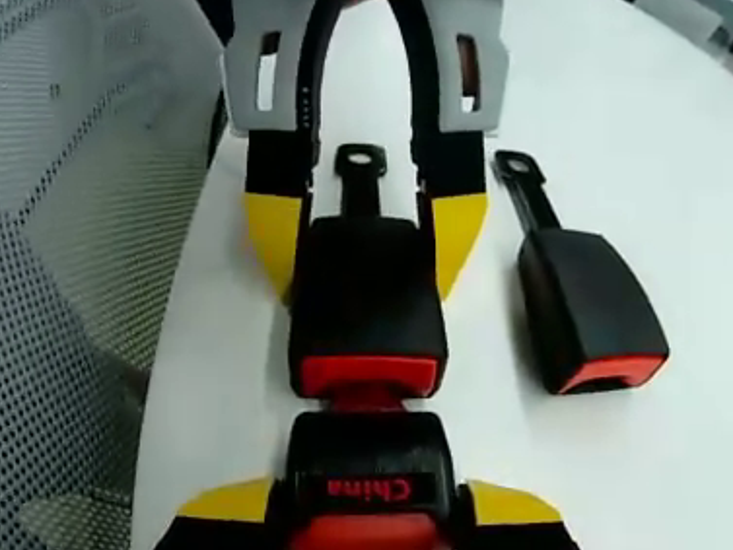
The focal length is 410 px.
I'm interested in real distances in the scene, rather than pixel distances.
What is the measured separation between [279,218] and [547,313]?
4.39 inches

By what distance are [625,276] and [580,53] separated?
17.56 inches

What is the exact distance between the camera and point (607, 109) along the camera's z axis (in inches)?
12.98

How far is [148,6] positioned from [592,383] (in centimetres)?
33.0

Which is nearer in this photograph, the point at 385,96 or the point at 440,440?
the point at 440,440

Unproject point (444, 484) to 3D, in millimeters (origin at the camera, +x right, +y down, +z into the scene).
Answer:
(22, 59, 104)

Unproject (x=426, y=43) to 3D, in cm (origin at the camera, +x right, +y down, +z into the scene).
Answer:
(2.2, -8.3, 13.1)

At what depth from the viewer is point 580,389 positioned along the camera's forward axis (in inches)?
5.92

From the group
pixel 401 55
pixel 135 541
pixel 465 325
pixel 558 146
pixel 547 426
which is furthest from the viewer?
pixel 401 55

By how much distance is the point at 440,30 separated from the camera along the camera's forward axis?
125 millimetres

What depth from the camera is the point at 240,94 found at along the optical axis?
13.0 centimetres

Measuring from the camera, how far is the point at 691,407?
14.8cm

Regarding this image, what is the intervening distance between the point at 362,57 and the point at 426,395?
1.029ft

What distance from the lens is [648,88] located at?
40.6 centimetres

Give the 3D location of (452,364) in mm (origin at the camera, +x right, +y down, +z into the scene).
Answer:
(34, 36, 160)

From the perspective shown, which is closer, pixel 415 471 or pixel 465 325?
pixel 415 471

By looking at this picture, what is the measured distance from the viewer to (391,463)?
0.11 metres

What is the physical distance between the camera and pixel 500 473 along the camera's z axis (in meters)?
0.13

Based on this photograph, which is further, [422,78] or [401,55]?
[401,55]

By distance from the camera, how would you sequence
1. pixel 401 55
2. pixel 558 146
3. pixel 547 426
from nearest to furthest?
1. pixel 547 426
2. pixel 558 146
3. pixel 401 55

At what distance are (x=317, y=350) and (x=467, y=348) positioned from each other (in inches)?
2.69

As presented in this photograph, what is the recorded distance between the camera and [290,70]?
128mm

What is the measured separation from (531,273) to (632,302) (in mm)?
48
